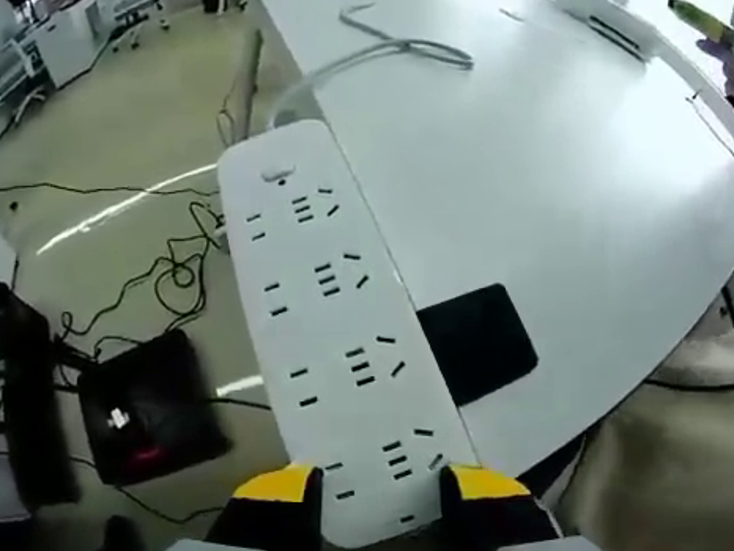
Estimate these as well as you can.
Query: What's the camera depth reading for the surface at (537, 205)?
(A) 20.2 centimetres (B) 13.8 centimetres (C) 29.8 centimetres (D) 43.9 centimetres
Result: A
Query: What's the depth of the surface at (577, 229) in this frame?
(A) 6.1 centimetres (B) 35.9 centimetres (C) 19.9 centimetres (D) 11.0 centimetres
Result: C
Query: Say how far the surface at (577, 229) is from the surface at (611, 389).
(A) 23.5 centimetres (B) 11.2 centimetres
Result: B
Query: Depth to the surface at (186, 147), please.
(A) 119.6 centimetres (B) 245.8 centimetres (C) 58.3 centimetres
Result: A
